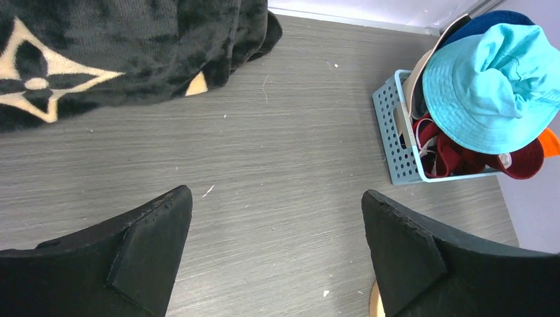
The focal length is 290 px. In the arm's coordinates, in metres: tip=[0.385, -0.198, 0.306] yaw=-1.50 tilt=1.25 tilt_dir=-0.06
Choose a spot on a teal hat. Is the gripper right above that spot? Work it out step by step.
Teal hat: at (490, 79)
Where the gripper would land: (202, 237)
Gap right in the image ≈ 0.365 m
Gap up in the image ≈ 0.219 m
Image right, in the arm's axes = (cos(yaw), sin(yaw)) = (cos(-1.50), sin(-1.50)) = (0.071, -0.997)
Image up, in the arm's axes = (-sin(yaw), cos(yaw)) = (0.997, 0.071)
Move = gap right × image right + gap up × image up = 0.365 × (0.071, -0.997) + 0.219 × (0.997, 0.071) = (0.244, -0.348) m
New position = tip + move = (0.385, -0.198) + (0.244, -0.348) = (0.629, -0.546) m
Distance to move = √(0.244² + (-0.348)²) = 0.425 m
Lined up (within 0.02 m)? 0.425 ≥ 0.02, so no
